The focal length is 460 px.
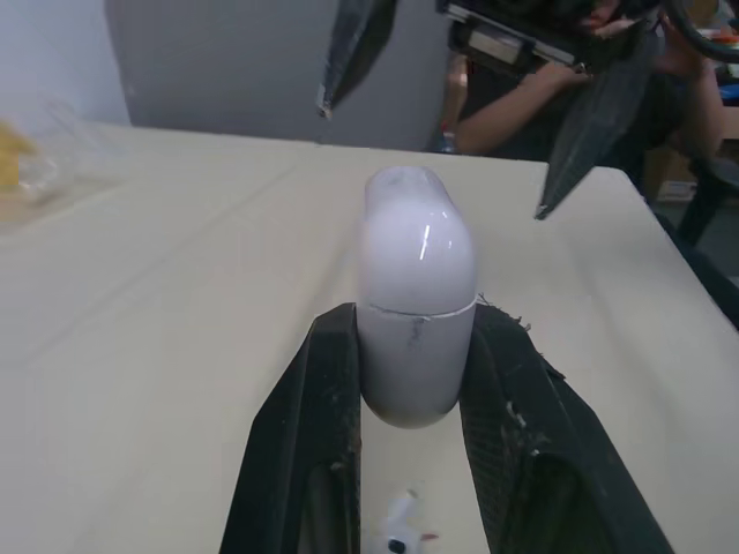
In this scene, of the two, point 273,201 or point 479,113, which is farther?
point 479,113

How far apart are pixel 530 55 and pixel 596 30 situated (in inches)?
0.91

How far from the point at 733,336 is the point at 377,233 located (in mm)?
306

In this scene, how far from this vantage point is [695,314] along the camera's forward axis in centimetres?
29.7

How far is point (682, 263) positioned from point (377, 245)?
385 mm

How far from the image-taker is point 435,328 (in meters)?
0.071

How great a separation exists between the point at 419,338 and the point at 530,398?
0.019 meters

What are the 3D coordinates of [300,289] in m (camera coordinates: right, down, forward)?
(-0.049, 0.008, 0.321)

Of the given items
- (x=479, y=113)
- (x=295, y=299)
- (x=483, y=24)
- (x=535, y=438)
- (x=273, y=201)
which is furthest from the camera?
(x=479, y=113)

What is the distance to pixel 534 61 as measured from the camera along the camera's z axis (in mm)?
171

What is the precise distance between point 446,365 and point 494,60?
0.145m

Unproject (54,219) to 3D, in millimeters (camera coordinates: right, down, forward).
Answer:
(-304, -56, 432)

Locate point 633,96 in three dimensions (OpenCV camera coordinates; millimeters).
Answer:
(84, -58, 142)

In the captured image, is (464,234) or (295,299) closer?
(464,234)

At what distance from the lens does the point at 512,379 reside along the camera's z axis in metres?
0.066

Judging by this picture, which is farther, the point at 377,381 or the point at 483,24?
the point at 483,24

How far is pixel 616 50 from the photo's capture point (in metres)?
0.152

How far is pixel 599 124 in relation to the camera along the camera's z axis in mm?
136

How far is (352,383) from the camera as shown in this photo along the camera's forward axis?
6.7 centimetres

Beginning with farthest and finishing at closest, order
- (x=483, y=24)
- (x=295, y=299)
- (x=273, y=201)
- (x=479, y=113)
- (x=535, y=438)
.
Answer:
(x=479, y=113), (x=273, y=201), (x=295, y=299), (x=483, y=24), (x=535, y=438)

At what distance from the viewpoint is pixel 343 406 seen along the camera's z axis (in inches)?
2.51

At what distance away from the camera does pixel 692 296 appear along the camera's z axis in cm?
31.8

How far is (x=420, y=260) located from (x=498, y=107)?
86.8cm
